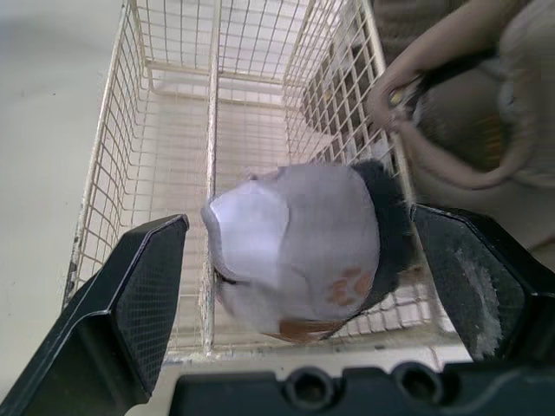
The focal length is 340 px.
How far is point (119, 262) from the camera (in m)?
0.069
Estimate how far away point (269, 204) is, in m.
0.100
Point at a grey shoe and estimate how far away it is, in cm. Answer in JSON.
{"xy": [295, 251], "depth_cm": 9.6}
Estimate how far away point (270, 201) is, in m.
0.101
